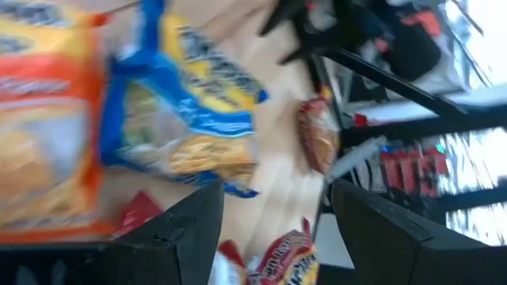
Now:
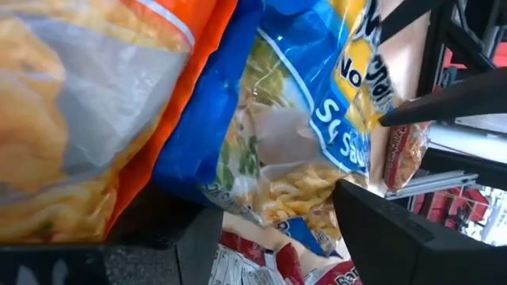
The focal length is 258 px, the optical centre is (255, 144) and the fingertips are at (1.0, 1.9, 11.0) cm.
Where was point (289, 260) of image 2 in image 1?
[233, 254]
